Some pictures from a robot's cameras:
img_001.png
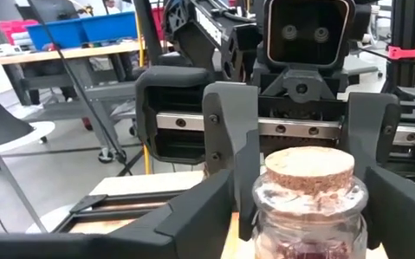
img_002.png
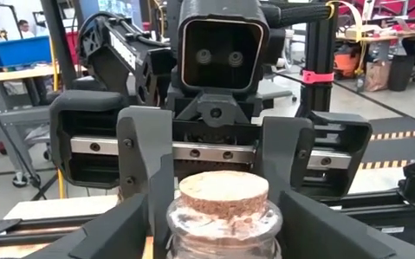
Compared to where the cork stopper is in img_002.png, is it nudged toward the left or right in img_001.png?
Right.

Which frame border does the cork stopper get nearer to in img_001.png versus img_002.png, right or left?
Right.

